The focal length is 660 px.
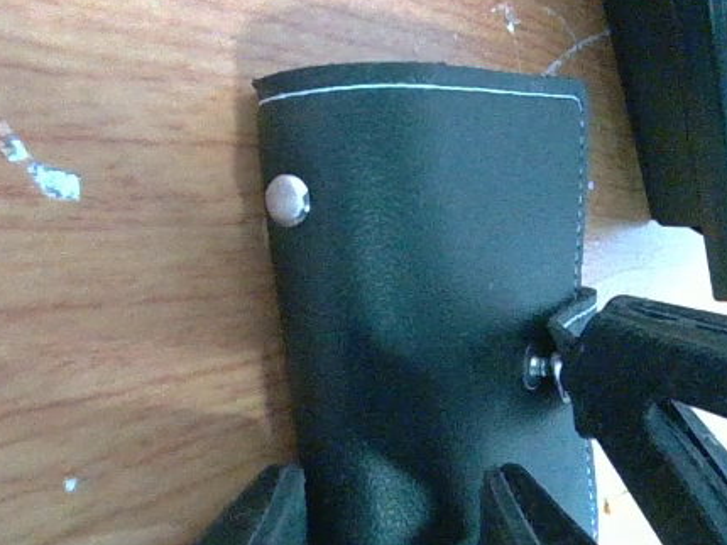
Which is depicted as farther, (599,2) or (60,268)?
(599,2)

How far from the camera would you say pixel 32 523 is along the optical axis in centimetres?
7.2

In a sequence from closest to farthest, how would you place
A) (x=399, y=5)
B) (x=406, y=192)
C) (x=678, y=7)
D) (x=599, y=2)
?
1. (x=406, y=192)
2. (x=399, y=5)
3. (x=678, y=7)
4. (x=599, y=2)

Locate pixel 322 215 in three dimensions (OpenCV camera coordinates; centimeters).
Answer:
(-0.5, -0.7, 8.6)

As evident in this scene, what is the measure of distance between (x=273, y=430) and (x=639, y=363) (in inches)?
2.22

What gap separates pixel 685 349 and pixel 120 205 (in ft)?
0.260

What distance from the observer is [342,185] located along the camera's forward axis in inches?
3.38

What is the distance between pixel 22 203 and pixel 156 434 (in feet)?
0.104

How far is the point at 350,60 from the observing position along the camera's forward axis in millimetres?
106

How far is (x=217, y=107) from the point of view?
0.087 m

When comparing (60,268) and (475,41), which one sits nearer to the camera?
(60,268)

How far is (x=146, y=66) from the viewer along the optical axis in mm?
79

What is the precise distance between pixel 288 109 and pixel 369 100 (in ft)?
0.034

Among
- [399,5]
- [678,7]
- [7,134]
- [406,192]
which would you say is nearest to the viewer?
[7,134]

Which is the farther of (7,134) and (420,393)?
(420,393)

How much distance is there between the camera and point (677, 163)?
0.186m

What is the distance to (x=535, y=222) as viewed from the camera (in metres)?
0.116

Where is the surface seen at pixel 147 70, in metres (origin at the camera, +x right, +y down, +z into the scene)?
(-0.026, -0.024, 0.079)

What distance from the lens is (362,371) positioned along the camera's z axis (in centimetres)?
9.0

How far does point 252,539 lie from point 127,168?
1.75 inches

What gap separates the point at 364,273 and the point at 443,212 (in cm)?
1.6

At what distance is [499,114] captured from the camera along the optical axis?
104mm

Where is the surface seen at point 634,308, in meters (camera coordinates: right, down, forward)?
(0.044, 0.006, 0.107)
